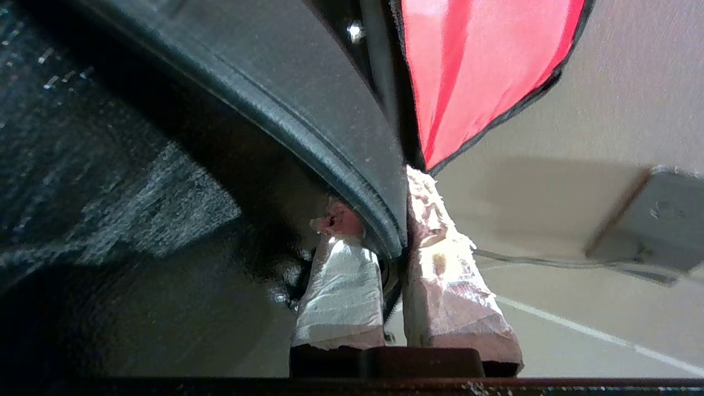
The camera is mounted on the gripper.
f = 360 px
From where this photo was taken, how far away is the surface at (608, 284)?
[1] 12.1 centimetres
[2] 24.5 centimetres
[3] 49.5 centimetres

3

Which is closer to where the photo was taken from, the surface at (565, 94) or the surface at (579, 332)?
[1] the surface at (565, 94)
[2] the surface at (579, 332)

1

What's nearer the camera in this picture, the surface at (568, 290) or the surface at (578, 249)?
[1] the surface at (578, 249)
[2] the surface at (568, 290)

1

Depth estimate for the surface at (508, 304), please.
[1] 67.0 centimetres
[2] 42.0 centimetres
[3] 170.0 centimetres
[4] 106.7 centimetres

1

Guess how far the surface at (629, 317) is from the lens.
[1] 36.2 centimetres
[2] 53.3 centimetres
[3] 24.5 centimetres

2

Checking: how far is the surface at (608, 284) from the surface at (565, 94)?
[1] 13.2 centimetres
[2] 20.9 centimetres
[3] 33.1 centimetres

3

